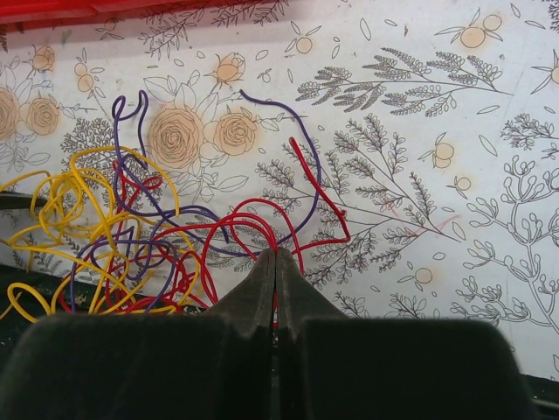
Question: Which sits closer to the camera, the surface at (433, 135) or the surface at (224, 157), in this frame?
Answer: the surface at (433, 135)

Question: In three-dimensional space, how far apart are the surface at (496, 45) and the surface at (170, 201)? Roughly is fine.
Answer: roughly 206 mm

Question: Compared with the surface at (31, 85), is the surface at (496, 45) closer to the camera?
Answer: yes

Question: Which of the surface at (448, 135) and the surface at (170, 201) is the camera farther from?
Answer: the surface at (170, 201)

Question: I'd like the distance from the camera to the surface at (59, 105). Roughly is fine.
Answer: roughly 239 mm

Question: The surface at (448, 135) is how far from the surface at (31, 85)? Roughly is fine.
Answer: roughly 279 mm

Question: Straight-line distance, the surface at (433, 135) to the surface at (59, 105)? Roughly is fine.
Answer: roughly 246 mm

